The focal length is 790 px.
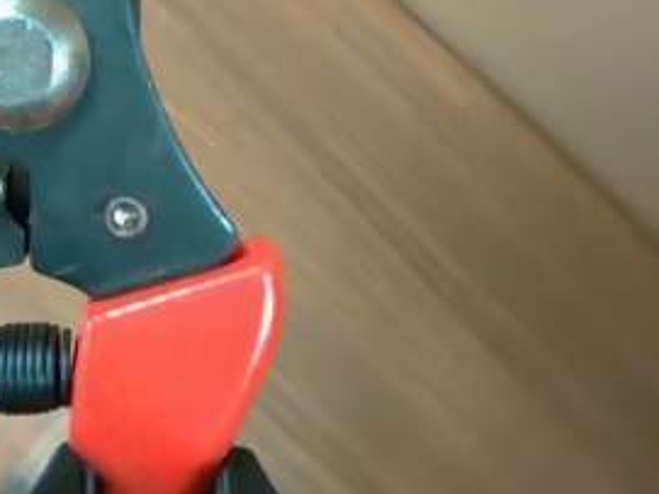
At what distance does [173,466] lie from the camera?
0.081 meters

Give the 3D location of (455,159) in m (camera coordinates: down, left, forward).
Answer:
(-0.053, -0.073, 0.495)

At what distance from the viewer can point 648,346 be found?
551mm

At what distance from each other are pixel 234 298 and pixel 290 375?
1.188 ft

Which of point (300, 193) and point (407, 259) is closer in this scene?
point (300, 193)

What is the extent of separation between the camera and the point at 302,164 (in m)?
0.448

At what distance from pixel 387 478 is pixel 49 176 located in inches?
16.29

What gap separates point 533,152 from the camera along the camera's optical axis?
52.2 centimetres

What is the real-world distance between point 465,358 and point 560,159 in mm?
141

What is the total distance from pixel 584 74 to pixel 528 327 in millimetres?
153

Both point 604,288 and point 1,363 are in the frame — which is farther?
point 604,288

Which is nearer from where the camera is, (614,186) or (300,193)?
(300,193)

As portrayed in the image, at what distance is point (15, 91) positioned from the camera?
6.7 centimetres

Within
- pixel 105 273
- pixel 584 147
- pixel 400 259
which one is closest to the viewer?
pixel 105 273

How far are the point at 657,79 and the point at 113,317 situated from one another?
40.4 cm

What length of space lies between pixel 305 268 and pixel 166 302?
14.40 inches

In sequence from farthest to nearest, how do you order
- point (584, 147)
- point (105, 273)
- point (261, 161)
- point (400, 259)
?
point (584, 147), point (400, 259), point (261, 161), point (105, 273)

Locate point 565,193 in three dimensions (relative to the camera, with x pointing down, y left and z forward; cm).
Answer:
(-3.5, -14.2, 53.0)

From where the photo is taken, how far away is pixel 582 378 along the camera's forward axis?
1.727ft

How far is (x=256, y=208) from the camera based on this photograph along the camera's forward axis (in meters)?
0.433

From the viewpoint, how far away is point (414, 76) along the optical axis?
485mm

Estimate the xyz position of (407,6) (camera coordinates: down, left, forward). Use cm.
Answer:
(-14.3, -4.5, 47.8)

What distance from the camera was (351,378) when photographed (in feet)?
1.488
